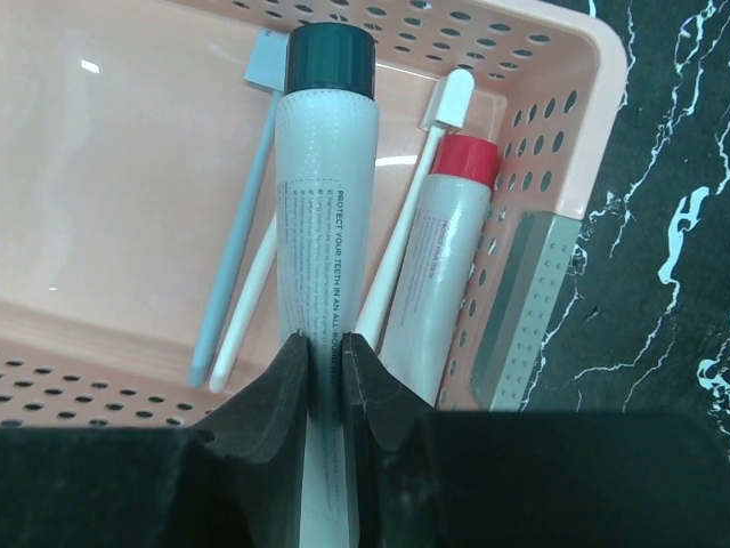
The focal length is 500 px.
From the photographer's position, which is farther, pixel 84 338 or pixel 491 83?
pixel 84 338

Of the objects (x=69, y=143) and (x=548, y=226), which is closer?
(x=548, y=226)

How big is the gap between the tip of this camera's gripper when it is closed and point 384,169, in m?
0.127

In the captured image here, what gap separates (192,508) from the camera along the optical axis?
0.031 meters

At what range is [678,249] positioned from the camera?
0.268 metres

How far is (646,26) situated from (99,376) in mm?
327

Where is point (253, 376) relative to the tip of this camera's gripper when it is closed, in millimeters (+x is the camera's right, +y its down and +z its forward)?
(-43, 36, 117)

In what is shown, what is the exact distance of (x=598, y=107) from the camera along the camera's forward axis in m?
0.174

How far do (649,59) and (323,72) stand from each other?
202 mm

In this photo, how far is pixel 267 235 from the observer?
248 mm

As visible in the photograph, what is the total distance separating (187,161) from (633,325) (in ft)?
0.822

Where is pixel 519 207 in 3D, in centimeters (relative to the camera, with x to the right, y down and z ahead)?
(6.3, -2.7, 20.7)

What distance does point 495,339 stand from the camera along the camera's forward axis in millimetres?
197

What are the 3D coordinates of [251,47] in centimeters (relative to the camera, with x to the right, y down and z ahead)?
(-5.6, -11.0, 23.8)

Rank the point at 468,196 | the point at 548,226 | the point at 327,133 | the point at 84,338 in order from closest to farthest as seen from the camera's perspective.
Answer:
the point at 327,133 < the point at 548,226 < the point at 468,196 < the point at 84,338

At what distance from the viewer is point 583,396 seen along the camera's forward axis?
0.279 metres

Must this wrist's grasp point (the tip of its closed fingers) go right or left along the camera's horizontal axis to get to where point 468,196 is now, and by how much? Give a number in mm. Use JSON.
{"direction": "right", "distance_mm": 64}

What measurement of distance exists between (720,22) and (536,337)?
19.4 centimetres

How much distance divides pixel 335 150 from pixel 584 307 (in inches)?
7.64

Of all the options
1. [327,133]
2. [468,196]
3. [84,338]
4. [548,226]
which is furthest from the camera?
[84,338]

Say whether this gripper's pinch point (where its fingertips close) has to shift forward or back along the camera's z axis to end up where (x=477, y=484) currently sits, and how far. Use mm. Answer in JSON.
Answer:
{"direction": "back", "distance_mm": 116}

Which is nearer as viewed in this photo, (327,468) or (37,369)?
(327,468)

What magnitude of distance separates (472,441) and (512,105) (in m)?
0.234

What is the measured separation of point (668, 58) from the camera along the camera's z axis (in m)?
0.253

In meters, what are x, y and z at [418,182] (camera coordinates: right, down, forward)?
(0.025, -0.045, 0.246)

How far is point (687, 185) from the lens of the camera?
26.3 centimetres

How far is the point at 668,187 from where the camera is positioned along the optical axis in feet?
0.863
